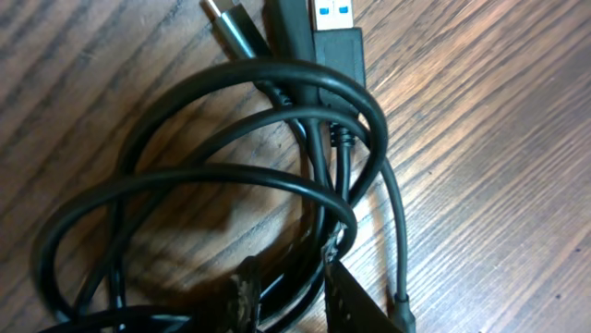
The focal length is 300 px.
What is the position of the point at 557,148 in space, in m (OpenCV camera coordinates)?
(0.133, -0.009, 0.151)

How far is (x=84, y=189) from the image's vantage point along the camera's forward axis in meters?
0.089

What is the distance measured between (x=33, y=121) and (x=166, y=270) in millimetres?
61

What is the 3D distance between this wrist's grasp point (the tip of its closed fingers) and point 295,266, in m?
0.023

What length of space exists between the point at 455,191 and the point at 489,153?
0.023 m

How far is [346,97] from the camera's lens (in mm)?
78

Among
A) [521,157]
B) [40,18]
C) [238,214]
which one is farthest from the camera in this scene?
[521,157]

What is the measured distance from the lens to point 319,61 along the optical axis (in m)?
0.090

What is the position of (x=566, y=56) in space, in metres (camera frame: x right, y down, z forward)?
(0.121, -0.049, 0.133)

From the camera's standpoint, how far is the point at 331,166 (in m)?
0.112

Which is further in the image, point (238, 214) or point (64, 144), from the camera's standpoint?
point (238, 214)

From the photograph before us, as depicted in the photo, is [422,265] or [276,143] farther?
[422,265]

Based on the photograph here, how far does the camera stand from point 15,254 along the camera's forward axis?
8.9 centimetres

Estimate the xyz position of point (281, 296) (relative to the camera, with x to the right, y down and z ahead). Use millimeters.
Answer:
(-6, 52, 120)

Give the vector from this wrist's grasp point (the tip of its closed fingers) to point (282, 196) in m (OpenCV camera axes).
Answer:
(-0.004, -0.023, 0.015)

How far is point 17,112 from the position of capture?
0.079 metres

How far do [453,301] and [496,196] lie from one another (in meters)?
0.063

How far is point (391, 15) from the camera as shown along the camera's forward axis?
0.334 feet

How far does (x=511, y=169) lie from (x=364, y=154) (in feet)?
0.278

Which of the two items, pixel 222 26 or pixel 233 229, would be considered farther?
pixel 233 229

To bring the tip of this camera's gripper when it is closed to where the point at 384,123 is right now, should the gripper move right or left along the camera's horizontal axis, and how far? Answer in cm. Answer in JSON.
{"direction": "right", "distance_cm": 2.6}

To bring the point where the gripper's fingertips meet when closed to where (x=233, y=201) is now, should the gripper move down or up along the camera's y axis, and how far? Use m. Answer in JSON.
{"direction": "up", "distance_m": 0.022}

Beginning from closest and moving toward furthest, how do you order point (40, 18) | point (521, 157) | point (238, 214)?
point (40, 18) → point (238, 214) → point (521, 157)

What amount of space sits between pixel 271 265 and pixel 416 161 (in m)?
0.073

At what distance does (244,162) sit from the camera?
0.102m

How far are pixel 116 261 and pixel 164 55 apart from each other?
0.218 ft

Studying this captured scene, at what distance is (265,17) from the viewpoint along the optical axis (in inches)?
3.54
